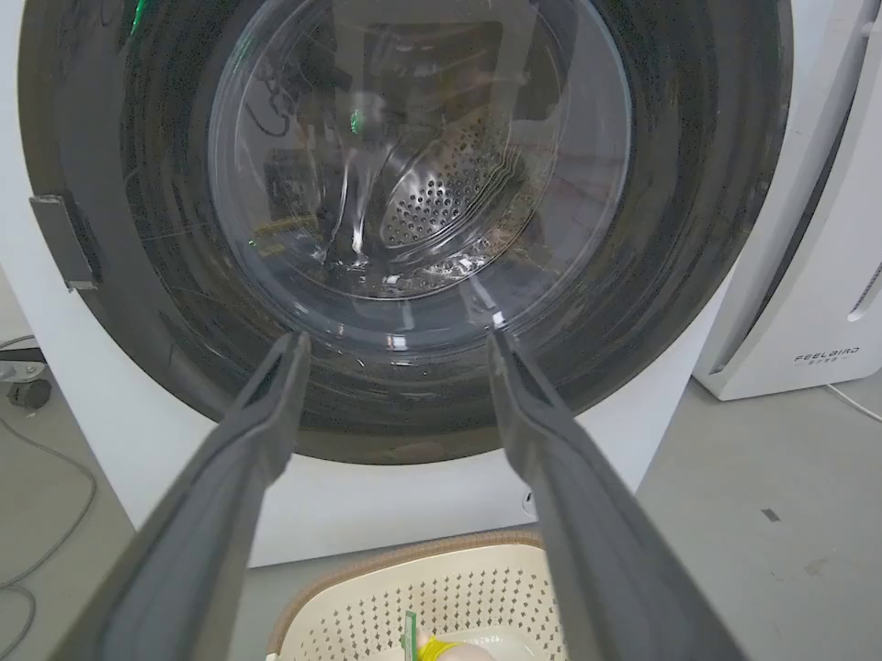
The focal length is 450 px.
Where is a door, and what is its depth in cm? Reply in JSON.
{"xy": [676, 230], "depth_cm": 33.3}
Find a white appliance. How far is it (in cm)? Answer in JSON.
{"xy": [853, 230], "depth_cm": 61.0}
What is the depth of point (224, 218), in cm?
32.7
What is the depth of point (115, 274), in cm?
28.7
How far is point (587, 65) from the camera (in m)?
0.31
